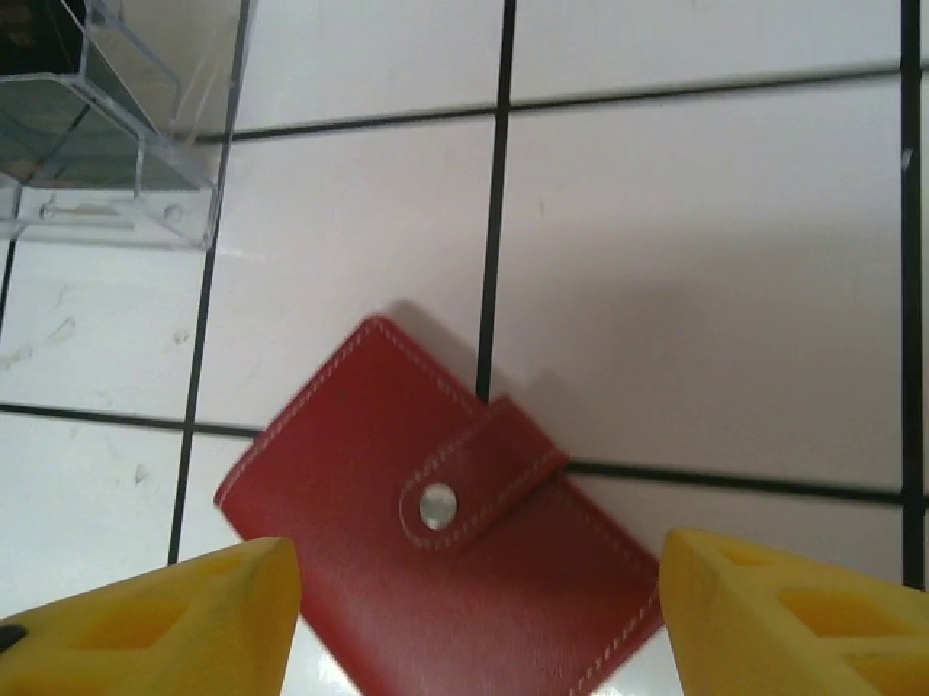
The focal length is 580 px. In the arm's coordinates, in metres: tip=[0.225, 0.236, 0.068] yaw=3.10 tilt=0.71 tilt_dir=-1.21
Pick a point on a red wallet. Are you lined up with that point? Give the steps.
Red wallet: at (466, 576)
Spot straight below the gripper: (536, 531)
Gap right in the image ~ -0.018 m
Gap up in the image ~ -0.011 m
Image right, in the arm's axes = (cos(yaw), sin(yaw)) = (cos(3.10), sin(3.10)) = (-0.999, 0.042)
Image up, in the arm's axes = (-sin(yaw), cos(yaw)) = (-0.042, -0.999)
Move = gap right * image right + gap up * image up = -0.018 * (-0.999, 0.042) + (-0.011) * (-0.042, -0.999) = (0.018, 0.010) m
Target = tip + move = (0.225, 0.236) + (0.018, 0.010) = (0.243, 0.246) m
Length of the move = sqrt(0.018**2 + 0.010**2) = 0.021 m
Lined up (within 0.02 m)? 0.021 >= 0.02, so no
